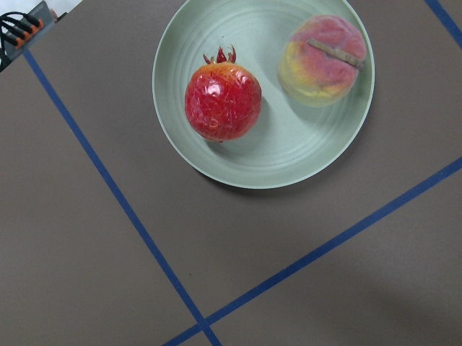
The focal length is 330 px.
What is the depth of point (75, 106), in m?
0.407
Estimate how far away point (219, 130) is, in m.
0.315
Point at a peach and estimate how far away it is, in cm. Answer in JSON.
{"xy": [315, 77], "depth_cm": 29.4}
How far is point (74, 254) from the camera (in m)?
0.415
